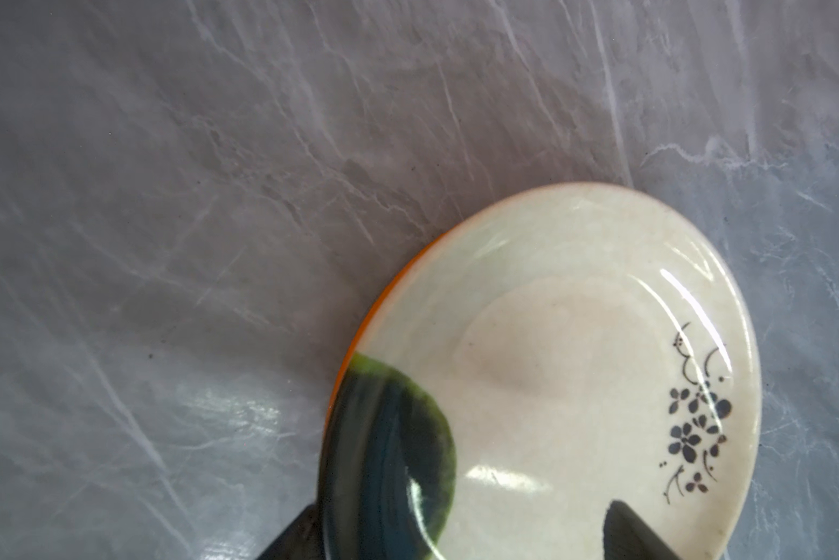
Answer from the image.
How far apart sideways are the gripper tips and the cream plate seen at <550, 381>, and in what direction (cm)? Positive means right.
+3.1
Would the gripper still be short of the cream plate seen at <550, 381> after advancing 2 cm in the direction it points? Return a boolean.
true
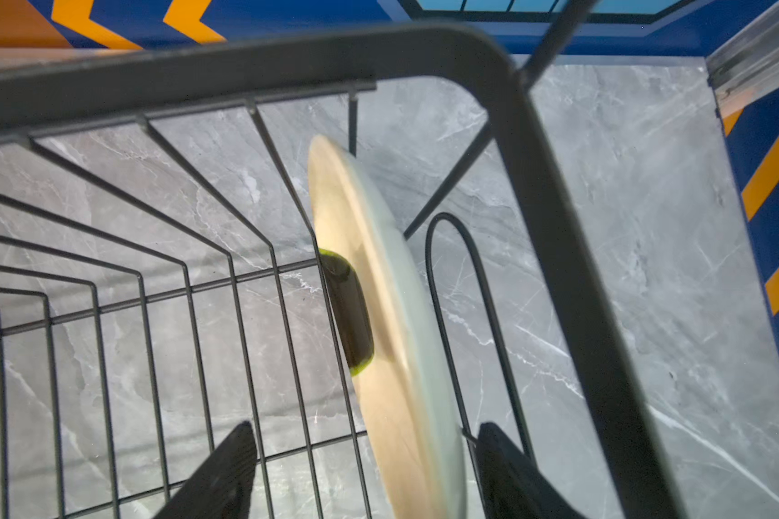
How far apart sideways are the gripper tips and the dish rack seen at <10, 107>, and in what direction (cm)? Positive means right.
-7.7
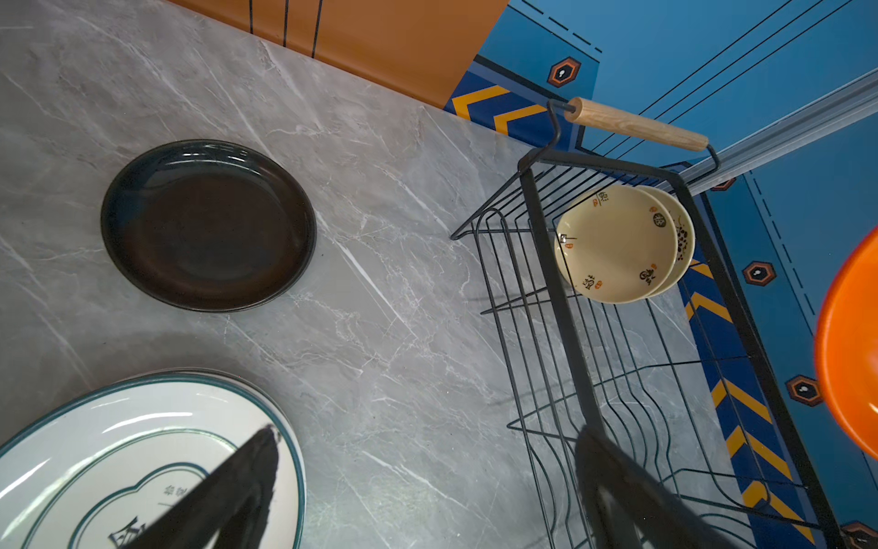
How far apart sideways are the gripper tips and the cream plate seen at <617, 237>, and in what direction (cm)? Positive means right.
+27.2
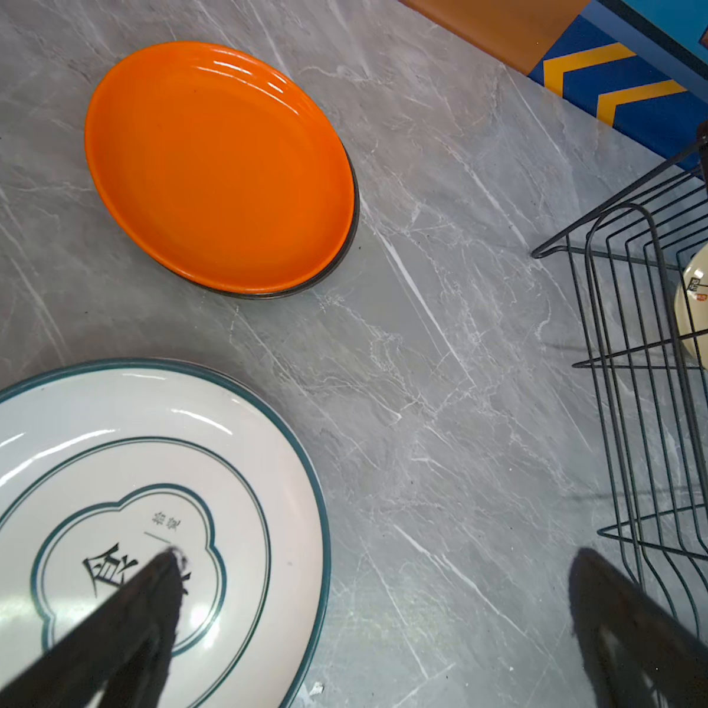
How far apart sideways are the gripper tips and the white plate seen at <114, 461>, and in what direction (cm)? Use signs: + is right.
-12.0
